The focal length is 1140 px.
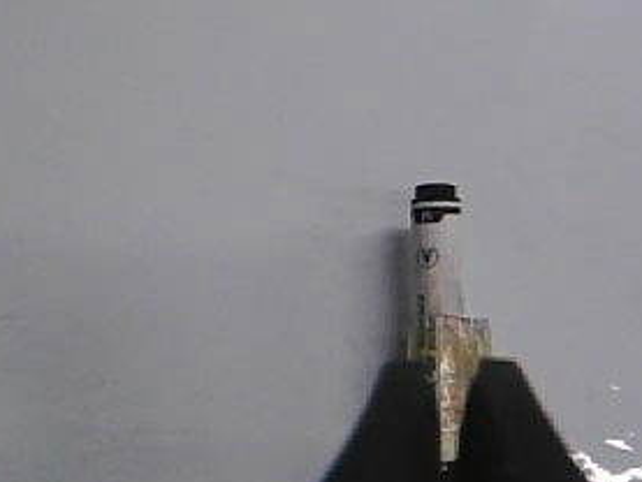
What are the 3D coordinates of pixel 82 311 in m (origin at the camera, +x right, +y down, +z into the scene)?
(-0.072, 0.021, 0.367)

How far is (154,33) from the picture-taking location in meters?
0.378

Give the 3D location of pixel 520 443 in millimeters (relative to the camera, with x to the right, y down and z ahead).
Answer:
(16, 17, 95)

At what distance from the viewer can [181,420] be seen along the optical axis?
1.188ft

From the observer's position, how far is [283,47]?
377 mm

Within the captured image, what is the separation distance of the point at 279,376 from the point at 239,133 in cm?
7.8

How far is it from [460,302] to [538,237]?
35mm

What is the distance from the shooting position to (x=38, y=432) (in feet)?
1.190

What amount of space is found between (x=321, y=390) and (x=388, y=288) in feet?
0.122

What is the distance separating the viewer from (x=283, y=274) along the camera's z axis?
0.367 m

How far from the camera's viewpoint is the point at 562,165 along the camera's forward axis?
0.370 meters

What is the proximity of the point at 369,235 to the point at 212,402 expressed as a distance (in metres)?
0.070

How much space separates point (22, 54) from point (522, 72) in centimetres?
16.2

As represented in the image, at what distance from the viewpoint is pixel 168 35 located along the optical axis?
378mm

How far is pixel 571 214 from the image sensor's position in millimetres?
368

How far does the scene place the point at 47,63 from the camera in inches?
14.85

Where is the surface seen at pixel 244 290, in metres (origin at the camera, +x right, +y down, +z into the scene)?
(-0.024, 0.015, 0.367)

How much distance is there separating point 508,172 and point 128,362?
0.435 ft
